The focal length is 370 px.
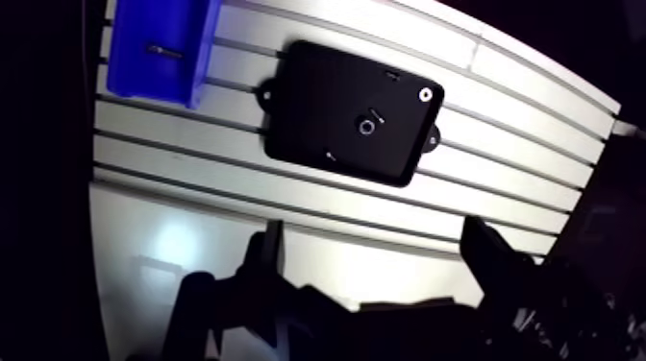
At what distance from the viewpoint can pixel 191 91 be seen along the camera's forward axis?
1.170ft

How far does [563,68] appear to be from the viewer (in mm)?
432

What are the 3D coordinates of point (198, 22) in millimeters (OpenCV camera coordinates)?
(-129, -190, 389)

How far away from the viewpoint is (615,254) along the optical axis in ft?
6.170

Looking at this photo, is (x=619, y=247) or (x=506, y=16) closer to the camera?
(x=506, y=16)

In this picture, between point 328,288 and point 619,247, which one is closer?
point 328,288

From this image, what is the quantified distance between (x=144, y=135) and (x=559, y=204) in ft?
2.207

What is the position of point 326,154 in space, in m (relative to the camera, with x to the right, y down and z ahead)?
(0.022, -0.038, 0.468)

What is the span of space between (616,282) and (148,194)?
10.169 ft

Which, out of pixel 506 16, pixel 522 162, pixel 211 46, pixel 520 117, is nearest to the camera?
pixel 211 46

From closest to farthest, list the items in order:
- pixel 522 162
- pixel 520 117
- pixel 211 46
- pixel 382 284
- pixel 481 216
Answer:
pixel 211 46 < pixel 520 117 < pixel 522 162 < pixel 481 216 < pixel 382 284

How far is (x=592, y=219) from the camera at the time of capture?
5.641 ft

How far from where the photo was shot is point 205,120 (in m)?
0.453

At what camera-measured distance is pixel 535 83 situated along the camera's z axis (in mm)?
442

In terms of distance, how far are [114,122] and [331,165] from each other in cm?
29.6

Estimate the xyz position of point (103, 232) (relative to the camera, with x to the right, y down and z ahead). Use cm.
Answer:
(-31.8, 7.5, 50.3)

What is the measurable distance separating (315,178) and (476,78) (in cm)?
26.0

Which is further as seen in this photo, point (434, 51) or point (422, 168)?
point (422, 168)

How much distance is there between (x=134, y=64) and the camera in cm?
38.7

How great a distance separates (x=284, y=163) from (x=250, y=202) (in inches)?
2.97

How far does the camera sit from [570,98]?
17.88 inches

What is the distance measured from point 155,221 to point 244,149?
174mm

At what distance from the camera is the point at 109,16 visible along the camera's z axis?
376 millimetres
